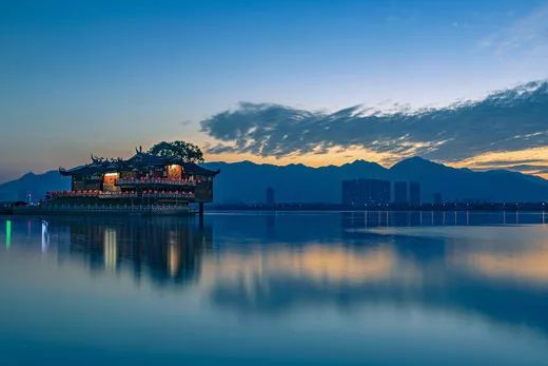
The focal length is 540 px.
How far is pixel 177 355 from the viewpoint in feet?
40.2

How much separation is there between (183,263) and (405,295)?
14.1 meters

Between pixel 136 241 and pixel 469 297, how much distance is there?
30.3 metres

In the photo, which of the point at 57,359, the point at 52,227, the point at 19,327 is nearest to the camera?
the point at 57,359

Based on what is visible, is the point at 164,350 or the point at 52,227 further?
the point at 52,227

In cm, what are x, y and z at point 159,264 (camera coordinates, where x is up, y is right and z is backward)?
(-431, -598, -2905)

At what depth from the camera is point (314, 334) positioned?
14.0 meters

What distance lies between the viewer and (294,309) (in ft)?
56.6

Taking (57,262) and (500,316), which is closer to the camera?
(500,316)

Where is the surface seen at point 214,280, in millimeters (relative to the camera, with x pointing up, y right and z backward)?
(-4249, -2559, -23803)

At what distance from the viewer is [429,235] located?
194ft

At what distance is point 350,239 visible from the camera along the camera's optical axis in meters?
50.9

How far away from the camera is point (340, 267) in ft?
93.3

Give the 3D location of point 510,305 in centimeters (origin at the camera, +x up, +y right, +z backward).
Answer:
(-422, 814, -1787)

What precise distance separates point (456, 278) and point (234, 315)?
12270 millimetres

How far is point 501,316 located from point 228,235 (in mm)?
42051

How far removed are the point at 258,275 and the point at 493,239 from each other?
3486cm

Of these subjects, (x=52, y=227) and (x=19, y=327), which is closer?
(x=19, y=327)

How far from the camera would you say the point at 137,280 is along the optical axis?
2351 centimetres

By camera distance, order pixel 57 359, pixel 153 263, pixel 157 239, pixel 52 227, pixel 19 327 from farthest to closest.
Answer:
1. pixel 52 227
2. pixel 157 239
3. pixel 153 263
4. pixel 19 327
5. pixel 57 359

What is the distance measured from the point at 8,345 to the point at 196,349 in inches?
179

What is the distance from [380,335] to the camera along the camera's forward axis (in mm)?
13658

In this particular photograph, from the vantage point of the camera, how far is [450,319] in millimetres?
15592
